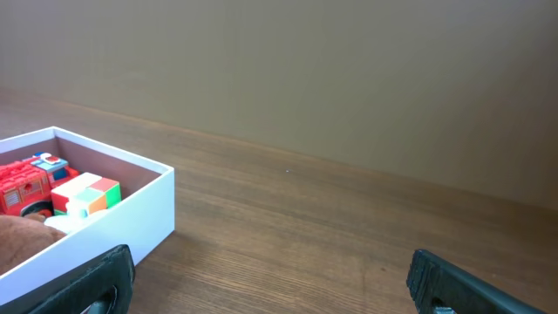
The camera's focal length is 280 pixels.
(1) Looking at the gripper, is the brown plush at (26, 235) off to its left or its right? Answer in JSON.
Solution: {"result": "left"}
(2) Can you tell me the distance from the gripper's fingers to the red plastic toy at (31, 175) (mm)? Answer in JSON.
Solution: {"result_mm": 336}
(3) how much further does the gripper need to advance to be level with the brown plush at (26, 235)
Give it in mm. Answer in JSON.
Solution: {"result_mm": 104}
